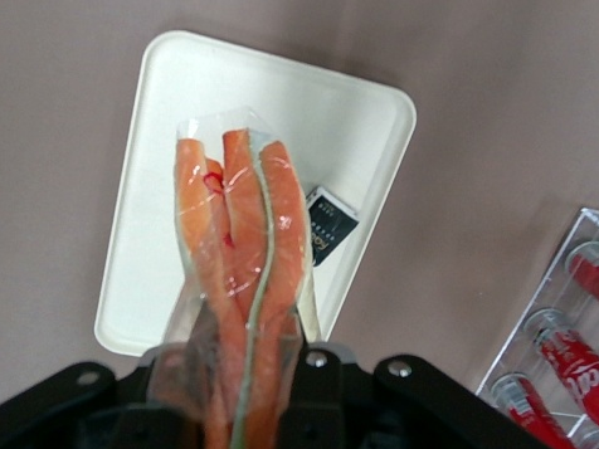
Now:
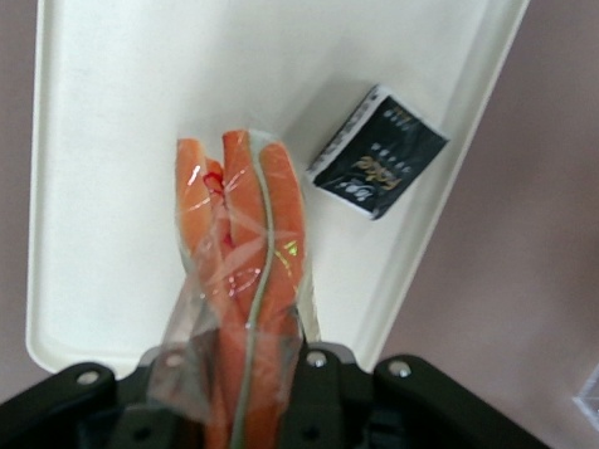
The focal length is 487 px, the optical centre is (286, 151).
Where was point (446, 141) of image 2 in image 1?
[357, 222]
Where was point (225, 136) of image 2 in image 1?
moved
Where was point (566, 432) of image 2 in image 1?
hidden
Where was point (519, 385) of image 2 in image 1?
hidden
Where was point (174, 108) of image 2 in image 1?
hidden
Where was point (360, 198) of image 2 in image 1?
hidden
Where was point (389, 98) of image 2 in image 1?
[322, 196]
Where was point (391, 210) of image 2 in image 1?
[325, 261]
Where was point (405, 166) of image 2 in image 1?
[331, 236]
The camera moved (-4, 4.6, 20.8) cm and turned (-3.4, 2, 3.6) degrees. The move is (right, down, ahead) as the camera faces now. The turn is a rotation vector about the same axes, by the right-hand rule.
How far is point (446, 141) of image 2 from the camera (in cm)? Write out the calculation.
Same point in image 1: (357, 222)
Lens distortion: small
With the camera's turn undone = (357, 222) rotated by (3.4, -2, -3.6) degrees = (343, 188)
Disparity in x = 343 − 446 = -103 px
Pixels from centre = 343 − 286 = 57 px
Depth = (focal length × move right − pixels from centre × move ahead) ÷ disparity = (487 × (-4) − 57 × 20.8) ÷ (-103) = (-1948 − 1185.6) ÷ (-103) = -3133.6 ÷ (-103) = 30.4 cm
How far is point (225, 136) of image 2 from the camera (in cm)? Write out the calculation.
Same point in image 1: it moved, so can't triangulate
Estimated depth ≈ 18.9 cm
